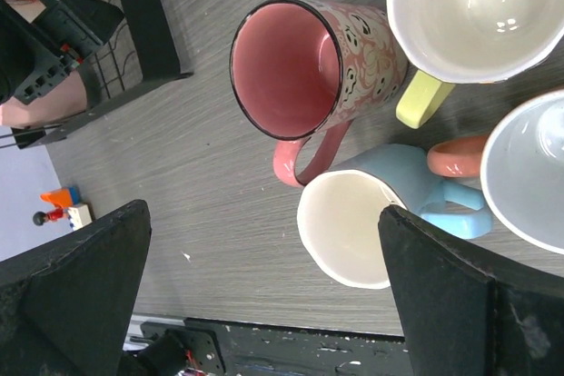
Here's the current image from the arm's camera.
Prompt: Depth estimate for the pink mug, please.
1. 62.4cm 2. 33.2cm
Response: 2

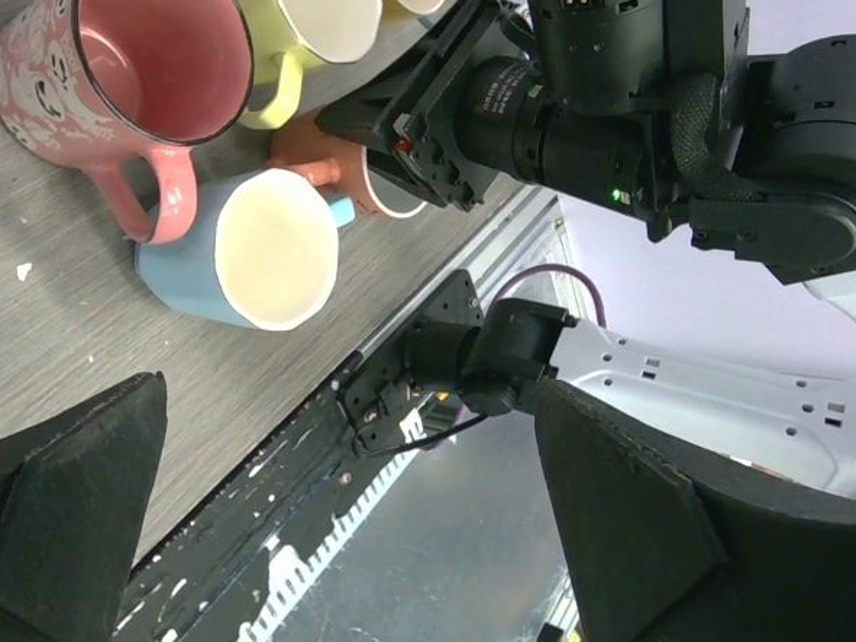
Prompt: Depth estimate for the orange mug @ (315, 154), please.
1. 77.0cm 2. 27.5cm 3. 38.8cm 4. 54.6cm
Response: 3

